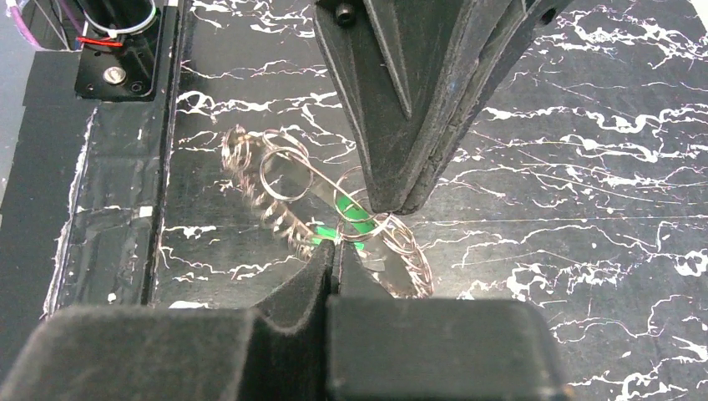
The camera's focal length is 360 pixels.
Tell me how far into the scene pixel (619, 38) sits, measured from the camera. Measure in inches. It's about 18.9 in away.
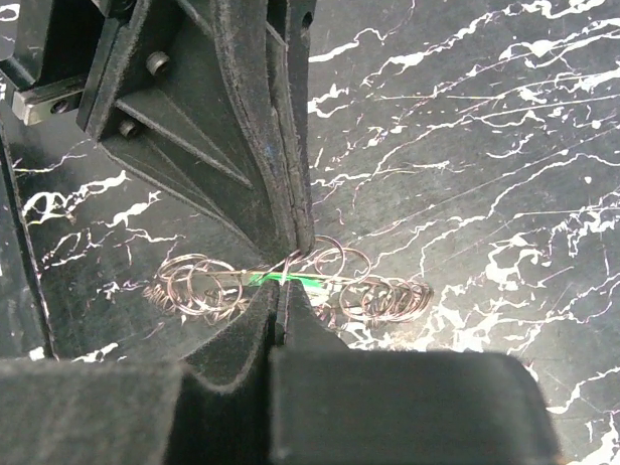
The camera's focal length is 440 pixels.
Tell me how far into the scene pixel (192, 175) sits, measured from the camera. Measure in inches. It's about 6.0 in away.
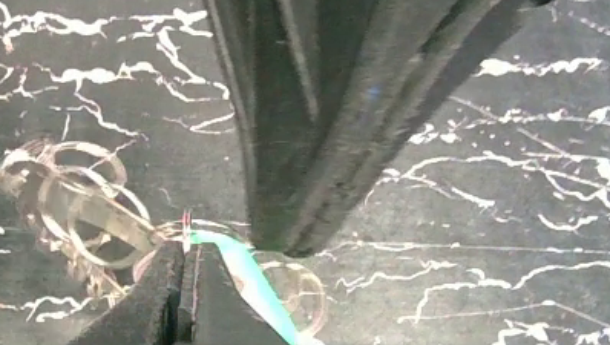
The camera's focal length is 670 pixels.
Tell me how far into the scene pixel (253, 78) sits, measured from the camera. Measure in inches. It's about 6.3 in away.
